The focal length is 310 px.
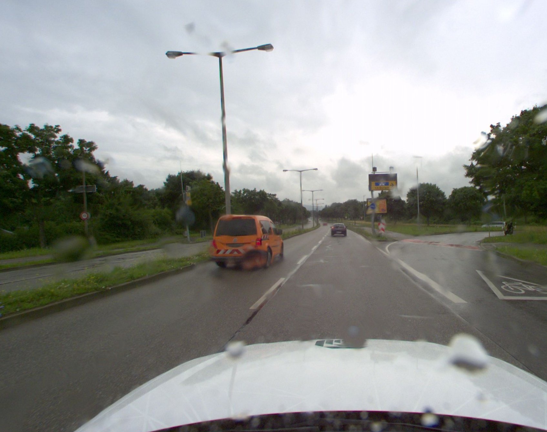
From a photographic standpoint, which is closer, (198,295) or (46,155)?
(198,295)

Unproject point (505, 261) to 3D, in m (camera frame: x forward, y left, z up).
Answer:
(10.34, -8.74, -1.71)

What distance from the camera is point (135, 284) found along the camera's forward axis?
848 centimetres

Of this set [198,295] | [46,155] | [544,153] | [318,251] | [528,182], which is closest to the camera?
[198,295]

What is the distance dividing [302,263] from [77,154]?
94.1ft

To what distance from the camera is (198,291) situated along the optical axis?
7.47 meters

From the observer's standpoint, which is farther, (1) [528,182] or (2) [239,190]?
(2) [239,190]

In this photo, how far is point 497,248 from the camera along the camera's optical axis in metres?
14.2

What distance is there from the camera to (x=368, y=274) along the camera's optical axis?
28.5ft

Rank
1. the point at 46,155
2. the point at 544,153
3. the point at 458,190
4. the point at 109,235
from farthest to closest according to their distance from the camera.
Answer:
the point at 458,190
the point at 109,235
the point at 46,155
the point at 544,153

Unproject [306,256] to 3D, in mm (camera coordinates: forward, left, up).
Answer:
(14582, -1618, -1846)

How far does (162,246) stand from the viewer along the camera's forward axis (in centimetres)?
2760

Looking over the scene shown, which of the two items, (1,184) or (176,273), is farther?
(1,184)

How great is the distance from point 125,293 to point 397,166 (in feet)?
80.5

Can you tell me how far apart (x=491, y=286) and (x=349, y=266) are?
465 cm

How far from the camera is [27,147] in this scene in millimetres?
32357

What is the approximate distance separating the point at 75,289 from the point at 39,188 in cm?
3195

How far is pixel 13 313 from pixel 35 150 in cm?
3260

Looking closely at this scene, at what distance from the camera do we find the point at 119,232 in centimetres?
4384

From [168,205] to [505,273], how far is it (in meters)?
59.1

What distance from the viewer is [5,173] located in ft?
97.2

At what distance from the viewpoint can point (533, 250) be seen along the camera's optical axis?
1125cm

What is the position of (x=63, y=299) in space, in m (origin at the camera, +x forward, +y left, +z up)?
(6.76, 3.79, -1.55)
